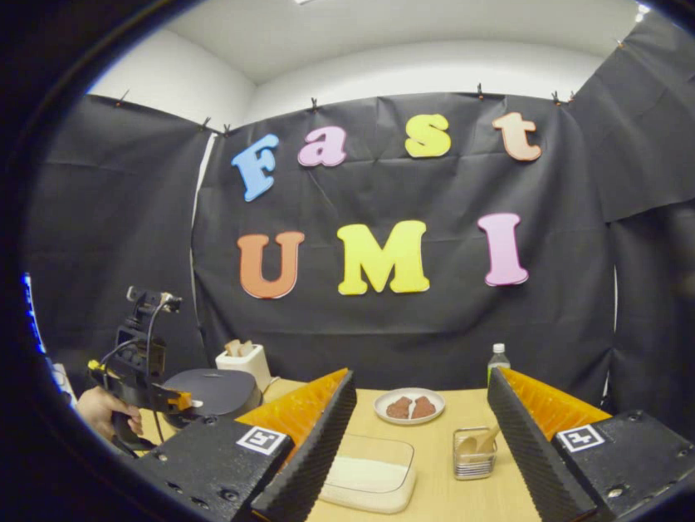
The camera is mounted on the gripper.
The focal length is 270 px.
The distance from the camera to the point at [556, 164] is 29.6 inches.
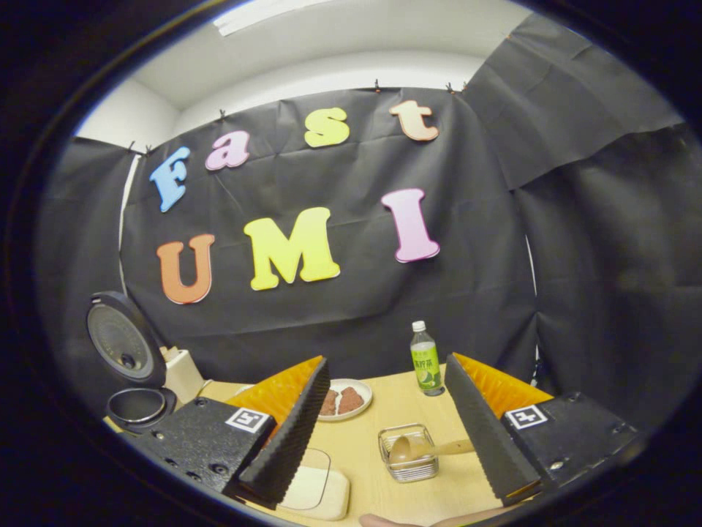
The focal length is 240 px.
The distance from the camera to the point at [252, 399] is 3.4 inches.
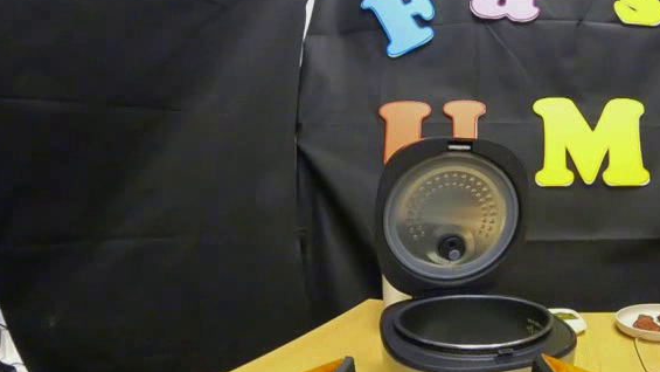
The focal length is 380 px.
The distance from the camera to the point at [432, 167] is 18.8 inches.
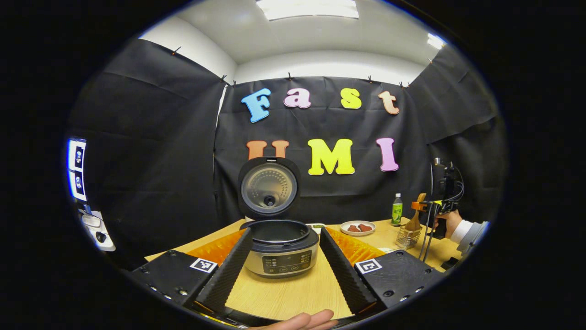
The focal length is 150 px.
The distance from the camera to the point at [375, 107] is 40.1 inches.
